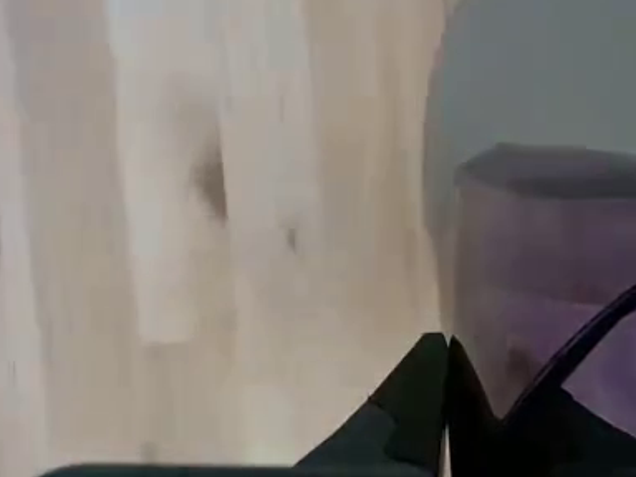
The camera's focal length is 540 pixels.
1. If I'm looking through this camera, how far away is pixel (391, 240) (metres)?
It's roughly 0.26 metres from the lens.
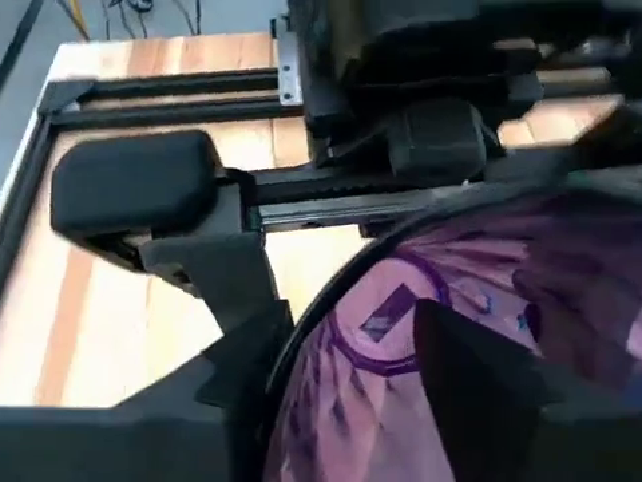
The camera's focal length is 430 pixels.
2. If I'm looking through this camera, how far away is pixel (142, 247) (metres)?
It's roughly 0.11 metres from the lens.
